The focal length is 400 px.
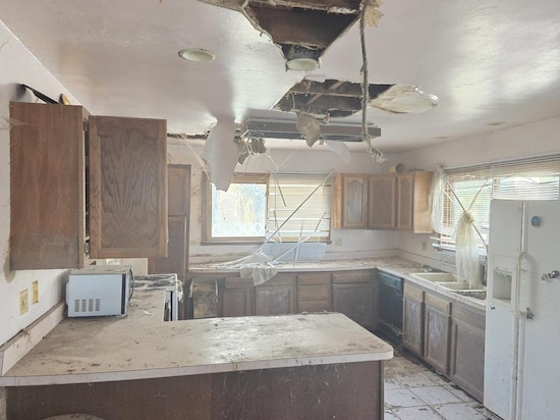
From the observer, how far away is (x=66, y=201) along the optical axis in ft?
5.58

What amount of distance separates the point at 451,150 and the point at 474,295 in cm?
165

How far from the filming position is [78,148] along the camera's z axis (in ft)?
5.61

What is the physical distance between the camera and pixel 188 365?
1.68 meters

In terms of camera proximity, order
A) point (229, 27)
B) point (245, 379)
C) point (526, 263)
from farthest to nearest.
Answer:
point (526, 263), point (245, 379), point (229, 27)

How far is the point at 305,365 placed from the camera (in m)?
1.81

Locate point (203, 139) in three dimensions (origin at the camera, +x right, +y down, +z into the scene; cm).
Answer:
(-81, -75, 419)

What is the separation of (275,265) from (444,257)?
190 cm

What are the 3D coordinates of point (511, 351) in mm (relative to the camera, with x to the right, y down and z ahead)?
(1581, 963, 2707)

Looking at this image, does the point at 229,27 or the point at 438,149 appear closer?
the point at 229,27

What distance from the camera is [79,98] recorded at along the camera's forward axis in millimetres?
2616

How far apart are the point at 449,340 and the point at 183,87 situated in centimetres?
301

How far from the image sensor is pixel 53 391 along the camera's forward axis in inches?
64.5

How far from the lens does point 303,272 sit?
4.55 m

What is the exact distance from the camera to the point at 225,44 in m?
1.65

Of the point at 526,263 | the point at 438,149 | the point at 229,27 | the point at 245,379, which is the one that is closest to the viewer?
the point at 229,27

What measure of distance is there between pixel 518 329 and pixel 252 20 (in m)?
2.59

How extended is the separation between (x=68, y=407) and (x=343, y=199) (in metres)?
3.83

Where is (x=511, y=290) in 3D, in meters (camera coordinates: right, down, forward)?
(1.61, 0.55, 2.75)

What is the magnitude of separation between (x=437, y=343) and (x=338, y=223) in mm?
1851

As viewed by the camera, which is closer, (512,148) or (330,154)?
(512,148)

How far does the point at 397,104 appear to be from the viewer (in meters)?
2.66

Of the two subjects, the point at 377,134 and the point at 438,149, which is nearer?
the point at 377,134
